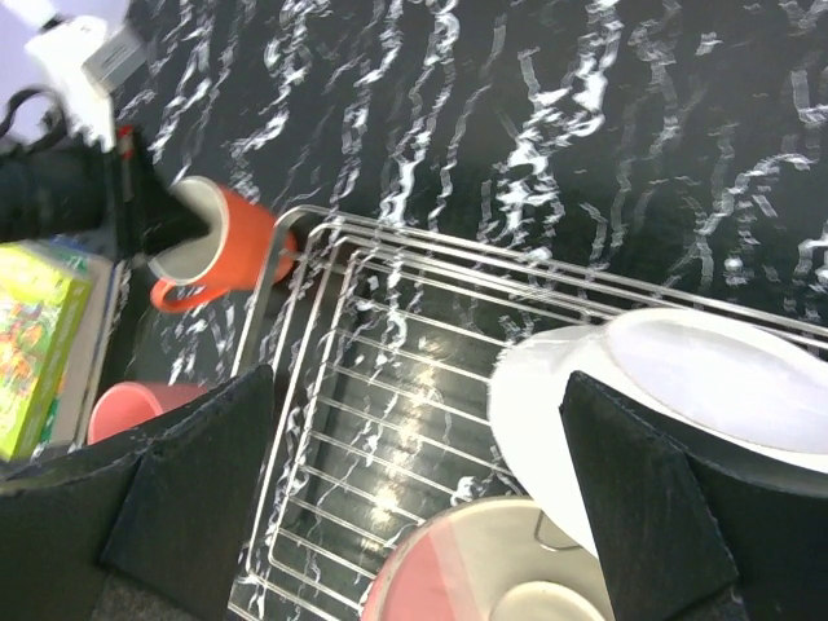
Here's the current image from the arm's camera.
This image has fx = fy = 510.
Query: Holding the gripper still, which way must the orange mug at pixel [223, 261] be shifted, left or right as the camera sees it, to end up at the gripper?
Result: right
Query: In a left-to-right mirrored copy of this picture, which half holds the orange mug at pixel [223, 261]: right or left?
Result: right
